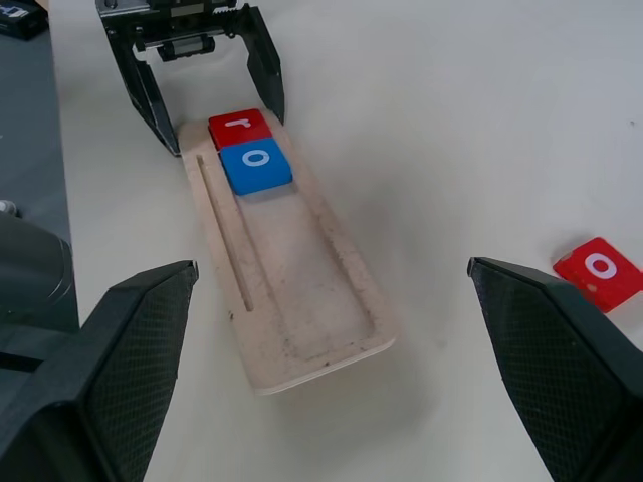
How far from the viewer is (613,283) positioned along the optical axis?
0.614ft

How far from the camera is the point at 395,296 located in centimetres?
18.4

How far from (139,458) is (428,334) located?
5.22 inches

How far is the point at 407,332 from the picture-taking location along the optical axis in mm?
173

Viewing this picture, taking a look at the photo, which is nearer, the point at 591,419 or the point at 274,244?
the point at 591,419

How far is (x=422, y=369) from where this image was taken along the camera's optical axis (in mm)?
166

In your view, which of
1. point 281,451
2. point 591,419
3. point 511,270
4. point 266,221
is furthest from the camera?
point 266,221

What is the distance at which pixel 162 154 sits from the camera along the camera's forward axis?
9.58 inches

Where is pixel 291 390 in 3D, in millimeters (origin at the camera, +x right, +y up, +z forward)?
(-9, -60, 158)

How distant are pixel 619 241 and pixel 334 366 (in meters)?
0.17

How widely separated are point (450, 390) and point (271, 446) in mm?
75

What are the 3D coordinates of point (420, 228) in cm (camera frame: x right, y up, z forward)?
(5.6, 0.6, 21.0)

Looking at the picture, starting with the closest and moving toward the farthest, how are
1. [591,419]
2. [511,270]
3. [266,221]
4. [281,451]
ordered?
[591,419] < [511,270] < [281,451] < [266,221]

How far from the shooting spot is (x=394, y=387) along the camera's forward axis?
0.16 m

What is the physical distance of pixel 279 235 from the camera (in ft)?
0.65

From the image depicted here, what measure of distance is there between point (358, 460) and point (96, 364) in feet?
0.40

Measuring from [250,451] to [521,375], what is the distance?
0.11m

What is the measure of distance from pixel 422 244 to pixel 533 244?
0.197 ft

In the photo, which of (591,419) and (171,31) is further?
(171,31)

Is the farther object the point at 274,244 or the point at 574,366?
the point at 274,244

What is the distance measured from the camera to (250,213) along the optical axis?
0.682 feet

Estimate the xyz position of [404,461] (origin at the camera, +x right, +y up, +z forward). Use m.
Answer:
(0.034, -0.083, 0.148)

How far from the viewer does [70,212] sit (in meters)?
0.22
